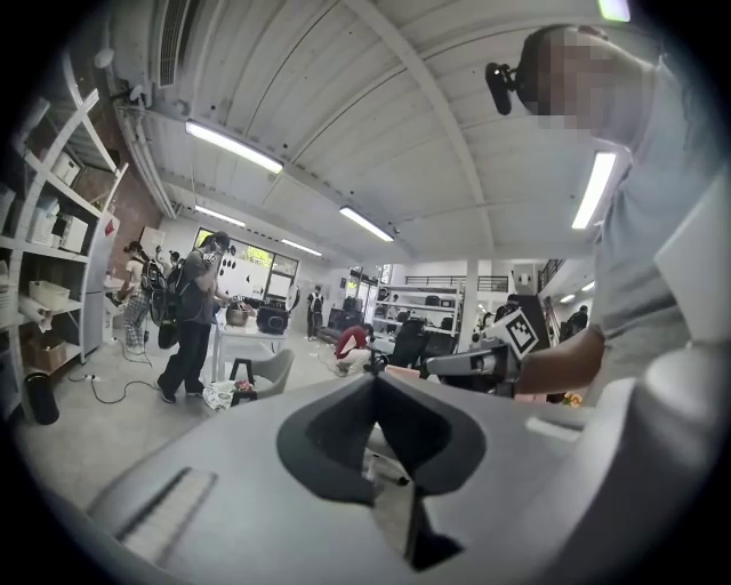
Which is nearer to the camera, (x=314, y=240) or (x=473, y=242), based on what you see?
(x=473, y=242)

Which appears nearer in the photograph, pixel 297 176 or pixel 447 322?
pixel 297 176

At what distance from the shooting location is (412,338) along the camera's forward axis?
178.6 cm

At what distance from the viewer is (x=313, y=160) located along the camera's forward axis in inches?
74.05

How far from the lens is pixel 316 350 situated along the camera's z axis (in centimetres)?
385.1

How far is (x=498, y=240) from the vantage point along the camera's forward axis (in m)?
2.873

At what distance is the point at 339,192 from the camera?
250.9 cm

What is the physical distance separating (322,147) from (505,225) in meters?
3.008

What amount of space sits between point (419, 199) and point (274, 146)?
6.969ft

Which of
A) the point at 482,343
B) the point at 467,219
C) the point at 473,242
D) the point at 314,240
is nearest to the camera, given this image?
the point at 482,343

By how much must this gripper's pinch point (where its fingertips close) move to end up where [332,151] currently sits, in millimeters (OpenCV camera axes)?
(-442, -1727, 1610)

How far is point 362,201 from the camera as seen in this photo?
105.48 inches

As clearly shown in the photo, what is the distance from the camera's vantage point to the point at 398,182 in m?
2.102

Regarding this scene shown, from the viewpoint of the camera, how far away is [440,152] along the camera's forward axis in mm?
1487

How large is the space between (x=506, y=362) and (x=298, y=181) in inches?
106.33

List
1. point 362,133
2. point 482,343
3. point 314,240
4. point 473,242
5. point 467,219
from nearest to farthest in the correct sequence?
1. point 482,343
2. point 362,133
3. point 467,219
4. point 473,242
5. point 314,240

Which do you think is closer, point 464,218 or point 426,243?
point 464,218

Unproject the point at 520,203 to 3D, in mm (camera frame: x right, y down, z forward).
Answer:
(2106, -1209, 1793)

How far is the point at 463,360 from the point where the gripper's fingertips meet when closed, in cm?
18.2

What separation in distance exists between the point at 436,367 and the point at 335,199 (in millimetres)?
2803

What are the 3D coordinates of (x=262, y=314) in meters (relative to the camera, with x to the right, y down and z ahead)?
(-0.933, 0.213, 1.359)

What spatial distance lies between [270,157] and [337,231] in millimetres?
2521

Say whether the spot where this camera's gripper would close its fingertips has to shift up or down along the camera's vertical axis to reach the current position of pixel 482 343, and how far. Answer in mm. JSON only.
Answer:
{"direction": "down", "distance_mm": 35}

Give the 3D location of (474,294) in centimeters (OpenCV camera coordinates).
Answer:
(215.4, 7.7, 320.7)

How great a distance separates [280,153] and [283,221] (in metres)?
2.102

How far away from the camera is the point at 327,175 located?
2.156 meters

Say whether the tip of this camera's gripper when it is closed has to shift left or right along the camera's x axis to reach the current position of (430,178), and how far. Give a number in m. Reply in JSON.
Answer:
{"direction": "right", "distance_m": 0.770}
